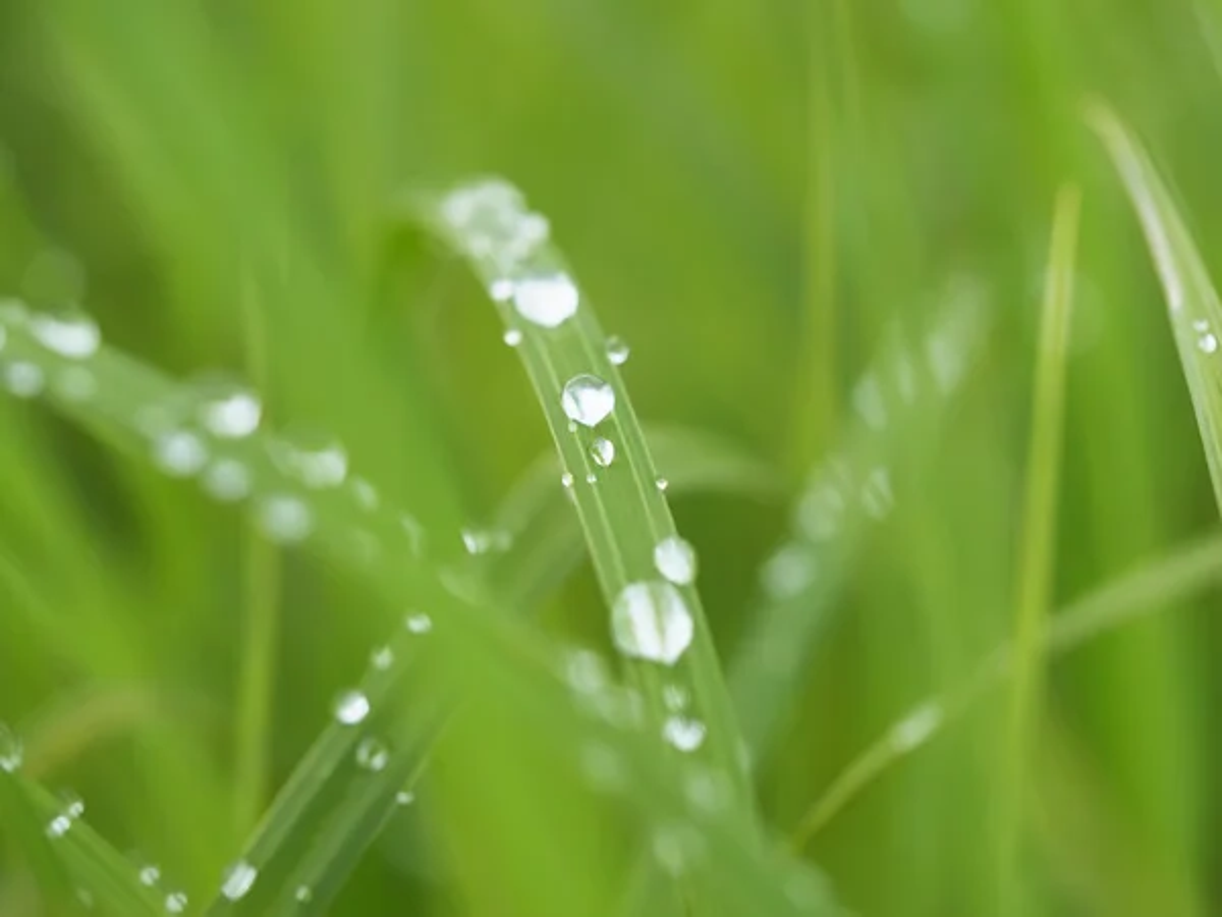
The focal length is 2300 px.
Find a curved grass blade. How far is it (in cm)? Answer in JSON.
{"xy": [597, 455], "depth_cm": 10.7}
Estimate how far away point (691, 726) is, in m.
0.104
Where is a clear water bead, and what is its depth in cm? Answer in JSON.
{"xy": [652, 622], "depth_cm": 10.4}
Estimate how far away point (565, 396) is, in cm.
11.1
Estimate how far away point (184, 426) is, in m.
0.116
